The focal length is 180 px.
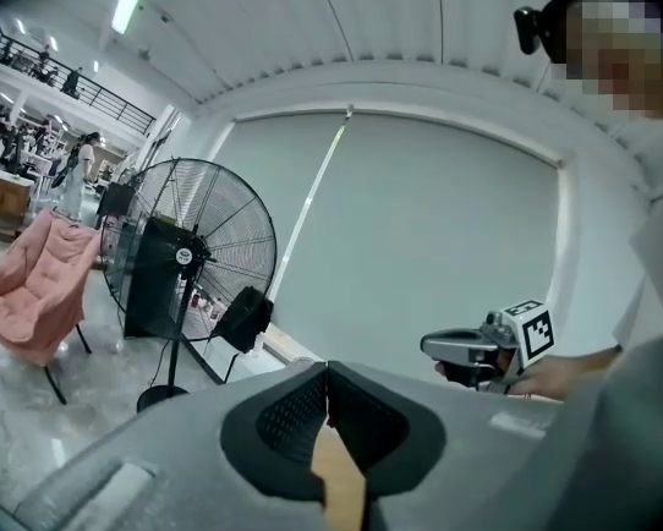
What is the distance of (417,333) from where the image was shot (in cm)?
102.5

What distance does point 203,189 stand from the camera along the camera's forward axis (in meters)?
0.66

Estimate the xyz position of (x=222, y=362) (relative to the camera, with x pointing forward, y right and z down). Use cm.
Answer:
(122.8, -86.7, 76.8)

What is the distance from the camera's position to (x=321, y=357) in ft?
4.03

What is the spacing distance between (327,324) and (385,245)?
0.67m

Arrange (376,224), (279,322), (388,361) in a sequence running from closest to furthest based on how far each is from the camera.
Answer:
(388,361) → (376,224) → (279,322)

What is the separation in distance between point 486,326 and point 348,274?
102.3 cm

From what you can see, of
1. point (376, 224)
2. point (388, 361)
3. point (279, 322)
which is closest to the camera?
point (388, 361)

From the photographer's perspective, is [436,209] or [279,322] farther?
[279,322]

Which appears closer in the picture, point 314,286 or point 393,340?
point 393,340

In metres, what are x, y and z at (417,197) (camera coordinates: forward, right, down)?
(1.140, 0.577, -0.459)

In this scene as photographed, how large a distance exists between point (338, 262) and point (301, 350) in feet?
2.34

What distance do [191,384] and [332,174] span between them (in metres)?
2.02

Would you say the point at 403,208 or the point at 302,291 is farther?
the point at 302,291

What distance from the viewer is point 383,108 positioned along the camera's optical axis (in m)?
1.26

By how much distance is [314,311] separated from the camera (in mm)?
1296

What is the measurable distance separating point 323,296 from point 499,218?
1295 mm

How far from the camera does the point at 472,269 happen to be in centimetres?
95.6

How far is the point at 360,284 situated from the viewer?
1204 millimetres

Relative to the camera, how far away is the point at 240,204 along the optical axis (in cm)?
74.1

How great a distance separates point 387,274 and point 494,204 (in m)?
0.86

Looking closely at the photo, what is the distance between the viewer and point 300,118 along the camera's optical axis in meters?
1.64

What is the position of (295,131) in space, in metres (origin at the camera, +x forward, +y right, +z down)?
(1.627, -0.361, -1.362)
